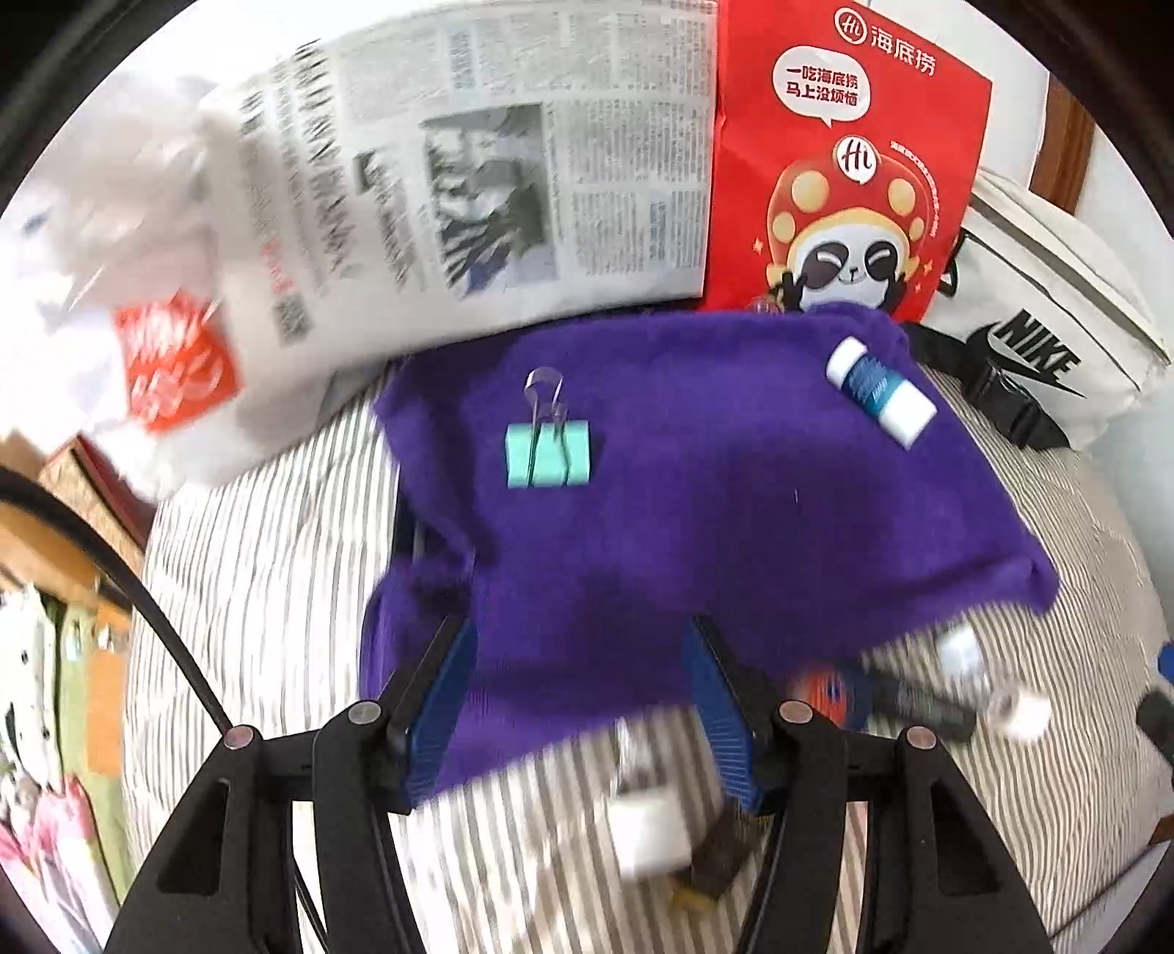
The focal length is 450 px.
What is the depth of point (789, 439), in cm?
24.2
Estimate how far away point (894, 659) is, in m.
0.175
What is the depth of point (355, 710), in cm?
7.1
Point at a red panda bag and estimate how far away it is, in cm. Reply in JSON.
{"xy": [808, 190], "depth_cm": 19.9}
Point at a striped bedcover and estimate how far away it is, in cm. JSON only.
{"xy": [263, 571], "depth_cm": 21.7}
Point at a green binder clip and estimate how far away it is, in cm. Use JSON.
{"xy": [548, 452], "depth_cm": 22.8}
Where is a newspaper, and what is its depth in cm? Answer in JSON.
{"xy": [422, 180], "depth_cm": 17.2}
